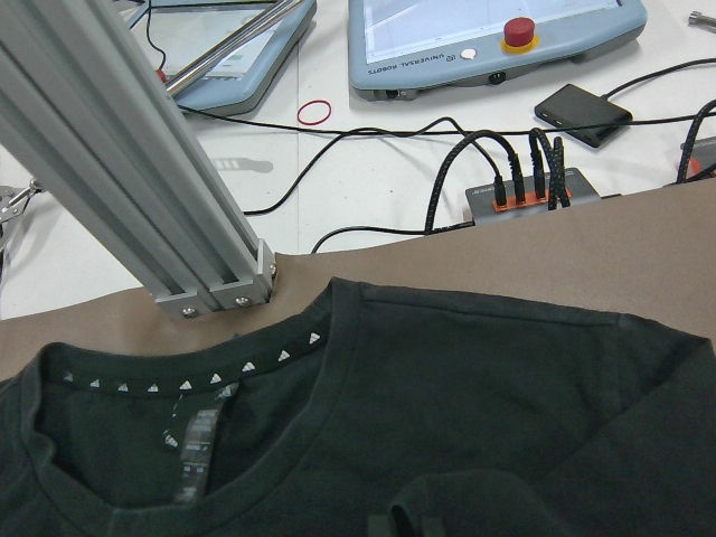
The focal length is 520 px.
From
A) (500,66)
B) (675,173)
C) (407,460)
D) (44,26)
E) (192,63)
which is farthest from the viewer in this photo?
(192,63)

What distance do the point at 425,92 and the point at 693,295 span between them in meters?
0.376

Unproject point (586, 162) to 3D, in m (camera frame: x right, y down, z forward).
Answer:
(0.199, -0.091, 0.454)

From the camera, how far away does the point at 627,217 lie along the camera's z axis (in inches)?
11.27

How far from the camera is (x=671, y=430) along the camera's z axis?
0.693 feet

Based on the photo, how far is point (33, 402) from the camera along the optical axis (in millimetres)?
288

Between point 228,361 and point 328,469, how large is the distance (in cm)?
8.1

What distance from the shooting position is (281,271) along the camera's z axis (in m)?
0.309

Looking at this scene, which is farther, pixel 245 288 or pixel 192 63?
pixel 192 63

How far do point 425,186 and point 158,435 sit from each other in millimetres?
315

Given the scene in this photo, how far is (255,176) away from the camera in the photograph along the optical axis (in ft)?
1.787

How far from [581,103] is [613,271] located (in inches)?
10.61

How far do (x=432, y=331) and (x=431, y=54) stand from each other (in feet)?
1.256

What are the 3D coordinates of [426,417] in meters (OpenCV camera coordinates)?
(0.032, 0.071, 0.244)

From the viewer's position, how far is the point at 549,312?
0.258 m

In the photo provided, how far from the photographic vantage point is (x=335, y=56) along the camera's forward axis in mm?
638

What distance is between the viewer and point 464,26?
56.4 centimetres

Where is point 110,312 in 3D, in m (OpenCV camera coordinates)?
(-0.157, 0.029, 0.326)

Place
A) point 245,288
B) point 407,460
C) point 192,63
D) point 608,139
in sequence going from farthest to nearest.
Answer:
point 192,63 > point 608,139 > point 245,288 > point 407,460

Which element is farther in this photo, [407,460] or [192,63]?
[192,63]

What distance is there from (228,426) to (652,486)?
0.624 feet

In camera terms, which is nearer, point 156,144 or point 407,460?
point 156,144

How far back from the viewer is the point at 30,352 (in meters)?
0.327
